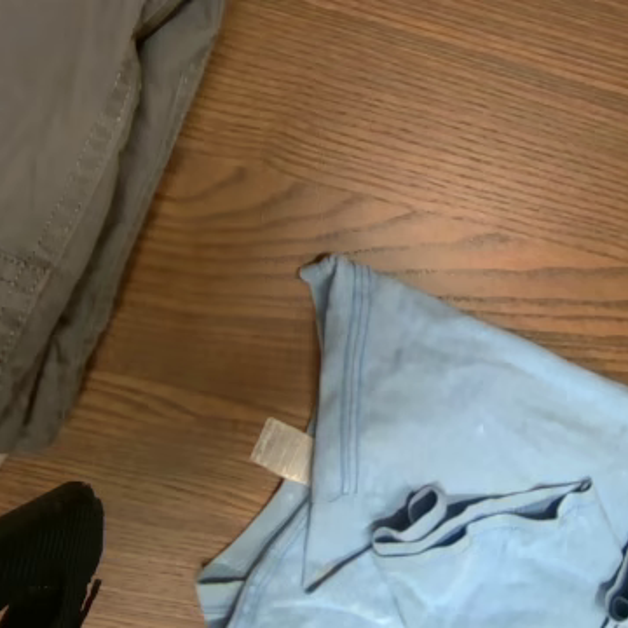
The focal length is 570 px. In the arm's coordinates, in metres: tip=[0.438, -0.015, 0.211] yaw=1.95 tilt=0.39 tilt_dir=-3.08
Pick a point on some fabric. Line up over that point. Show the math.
Fabric: pixel (0, 107)
Going straight down, the gripper lands at: (322, 345)
Offset right in the picture ≈ -0.115 m
Offset up in the picture ≈ 0.097 m
Picture right, in the arm's axes = (cos(yaw), sin(yaw)) = (cos(1.95), sin(1.95)) = (-0.370, 0.929)
Picture up, in the arm's axes = (-sin(yaw), cos(yaw)) = (-0.929, -0.370)
Move = offset right × picture right + offset up × picture up = -0.115 × (-0.370, 0.929) + 0.097 × (-0.929, -0.370) = (-0.048, -0.143) m
Goal = tip + move = (0.438, -0.015) + (-0.048, -0.143) = (0.390, -0.158) m
Distance to move = √((-0.048)² + (-0.143)²) = 0.151 m
Lined up to begin with (within 0.02 m)? 0.151 ≥ 0.02, so no
